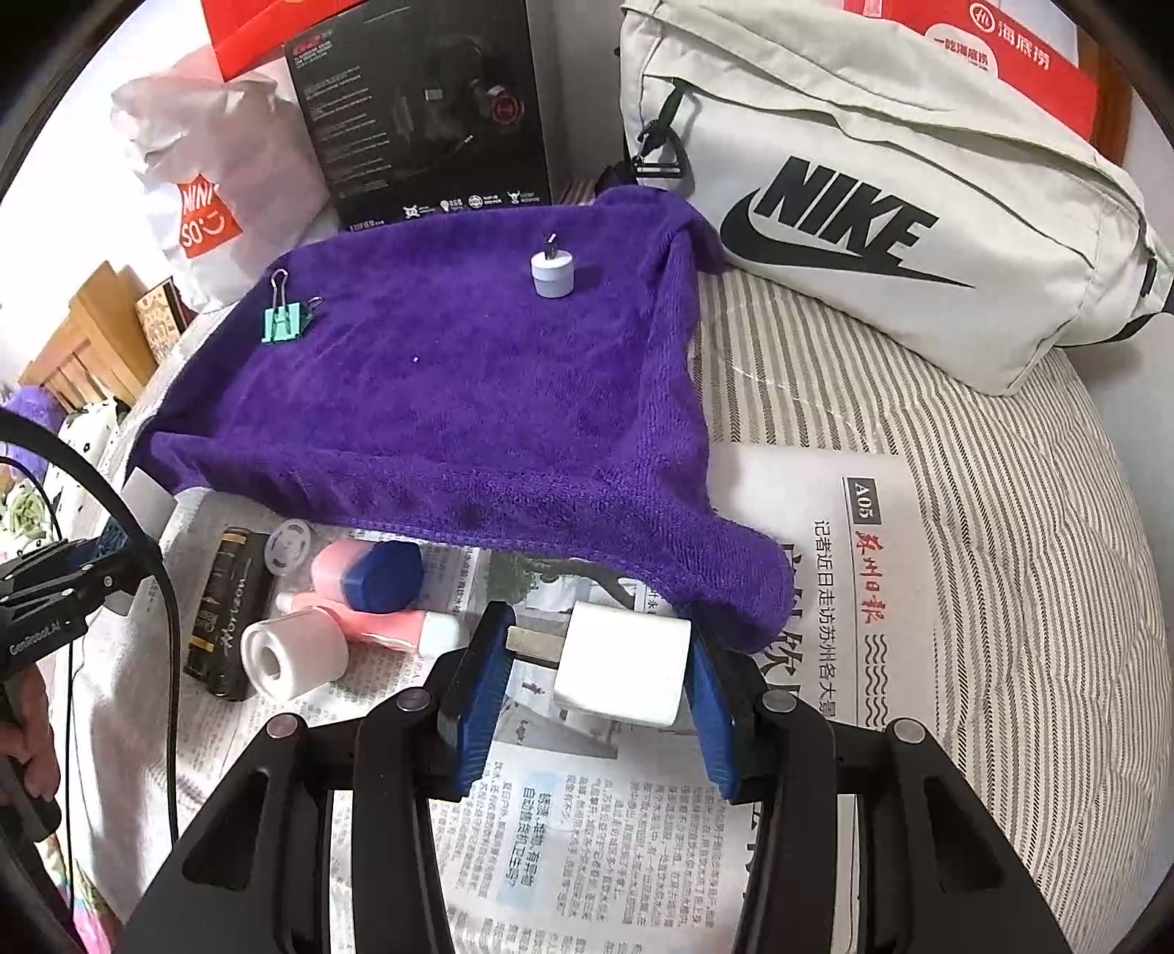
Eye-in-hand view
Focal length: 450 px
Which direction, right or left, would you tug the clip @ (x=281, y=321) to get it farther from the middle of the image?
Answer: Left
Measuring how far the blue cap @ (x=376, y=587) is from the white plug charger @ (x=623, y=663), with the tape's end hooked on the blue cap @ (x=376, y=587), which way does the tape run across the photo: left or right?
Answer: Right
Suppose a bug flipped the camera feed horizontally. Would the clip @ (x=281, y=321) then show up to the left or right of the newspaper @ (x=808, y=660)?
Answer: Right
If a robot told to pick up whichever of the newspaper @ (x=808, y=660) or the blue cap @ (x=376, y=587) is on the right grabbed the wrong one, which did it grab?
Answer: The blue cap
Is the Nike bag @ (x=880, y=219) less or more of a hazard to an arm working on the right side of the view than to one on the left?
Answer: More
